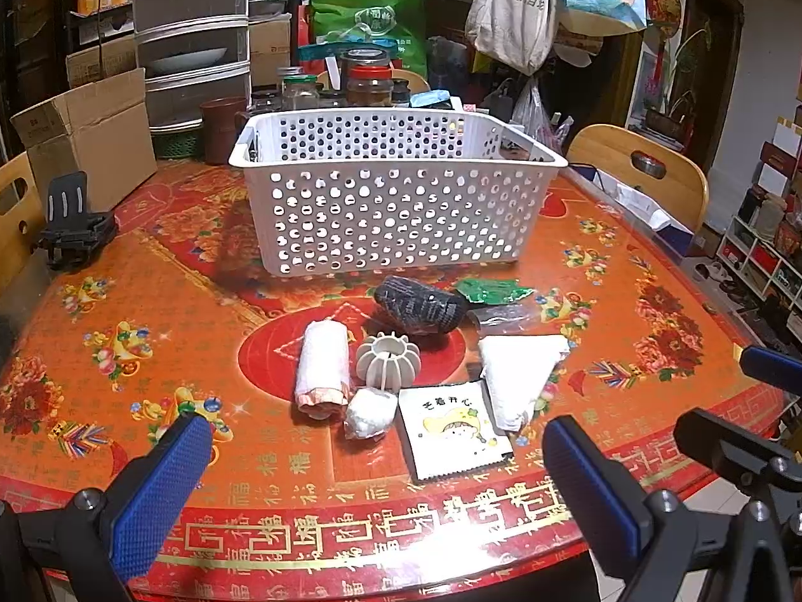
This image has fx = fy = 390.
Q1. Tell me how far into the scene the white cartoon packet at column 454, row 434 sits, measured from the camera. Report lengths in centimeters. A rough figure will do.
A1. approx. 23 cm

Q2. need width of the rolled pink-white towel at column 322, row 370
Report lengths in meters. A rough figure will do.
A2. approx. 0.03 m

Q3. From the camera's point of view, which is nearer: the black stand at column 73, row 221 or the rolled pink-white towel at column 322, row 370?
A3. the rolled pink-white towel

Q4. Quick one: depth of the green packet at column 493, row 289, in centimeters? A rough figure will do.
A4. approx. 34 cm

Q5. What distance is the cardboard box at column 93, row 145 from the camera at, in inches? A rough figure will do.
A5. approx. 16 in

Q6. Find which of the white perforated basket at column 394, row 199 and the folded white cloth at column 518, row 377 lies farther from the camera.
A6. the white perforated basket

